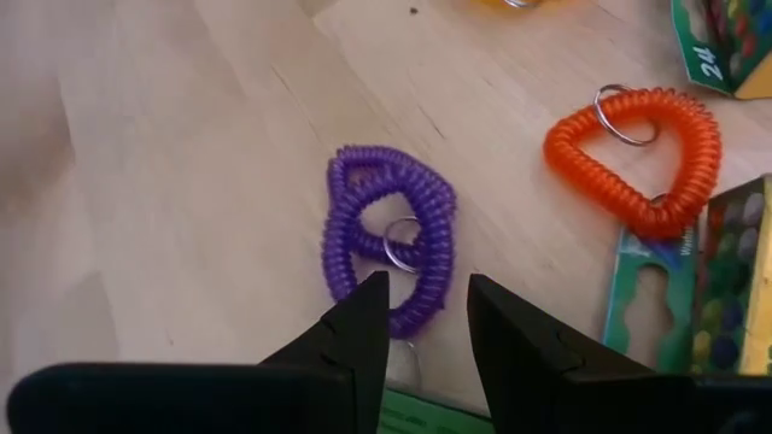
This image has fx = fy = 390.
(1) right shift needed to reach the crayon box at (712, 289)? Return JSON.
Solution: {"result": true}
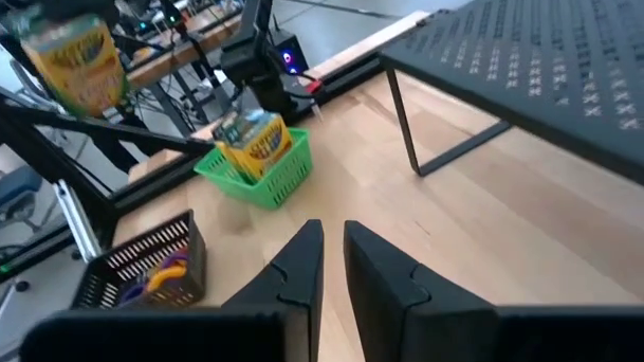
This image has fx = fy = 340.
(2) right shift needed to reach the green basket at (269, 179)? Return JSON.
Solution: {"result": false}
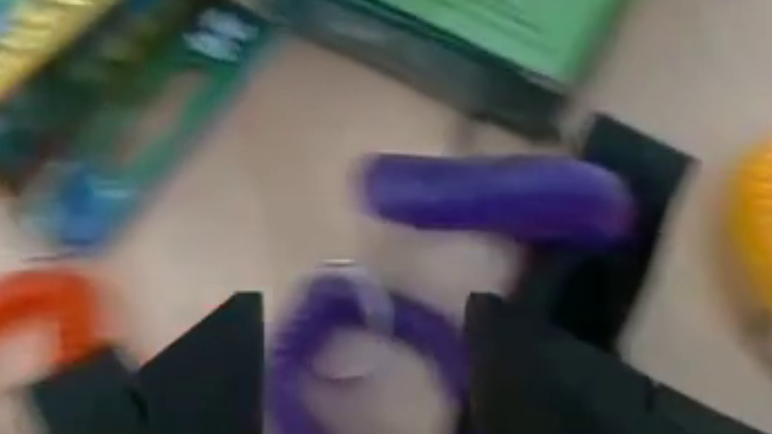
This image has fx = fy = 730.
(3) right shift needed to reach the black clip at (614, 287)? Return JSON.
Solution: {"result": true}
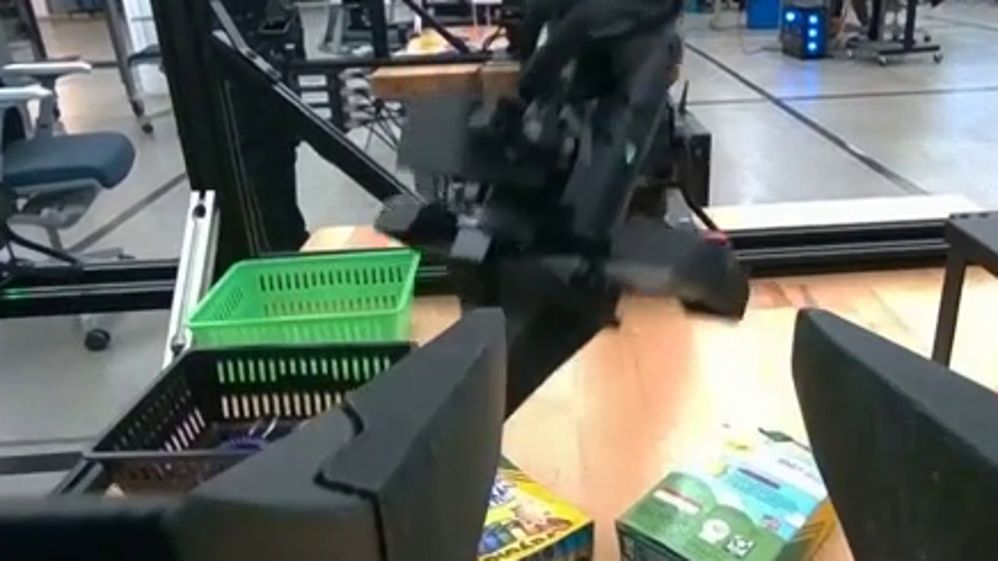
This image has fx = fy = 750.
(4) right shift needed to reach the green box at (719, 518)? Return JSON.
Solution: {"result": true}
